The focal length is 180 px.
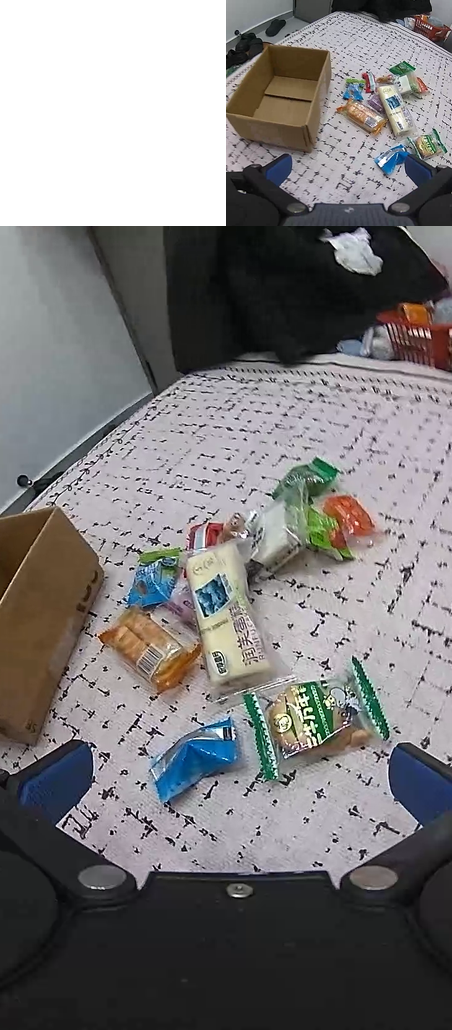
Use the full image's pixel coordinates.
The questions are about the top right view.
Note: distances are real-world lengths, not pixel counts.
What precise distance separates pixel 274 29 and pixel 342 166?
4.730 feet

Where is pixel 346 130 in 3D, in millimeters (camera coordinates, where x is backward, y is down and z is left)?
(-364, 35, -16)

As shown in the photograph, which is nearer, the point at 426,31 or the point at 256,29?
the point at 426,31

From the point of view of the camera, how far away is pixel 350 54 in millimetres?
518

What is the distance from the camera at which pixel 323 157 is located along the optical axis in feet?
1.06

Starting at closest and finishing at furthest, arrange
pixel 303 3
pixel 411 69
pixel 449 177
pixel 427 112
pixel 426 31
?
pixel 449 177, pixel 427 112, pixel 411 69, pixel 426 31, pixel 303 3

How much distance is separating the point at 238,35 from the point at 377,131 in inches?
55.10

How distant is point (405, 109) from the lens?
1.164ft

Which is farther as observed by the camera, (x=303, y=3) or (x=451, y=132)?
(x=303, y=3)

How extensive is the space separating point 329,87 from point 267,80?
0.508 feet

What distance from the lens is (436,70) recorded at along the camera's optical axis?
51.8 centimetres

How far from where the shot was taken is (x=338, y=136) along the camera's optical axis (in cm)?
35.4

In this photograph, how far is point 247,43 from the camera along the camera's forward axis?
3.768ft

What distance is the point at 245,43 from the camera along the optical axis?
44.98 inches

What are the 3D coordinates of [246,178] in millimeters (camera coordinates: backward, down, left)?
(-81, 34, 50)

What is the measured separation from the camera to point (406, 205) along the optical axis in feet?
0.20

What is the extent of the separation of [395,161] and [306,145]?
0.528ft
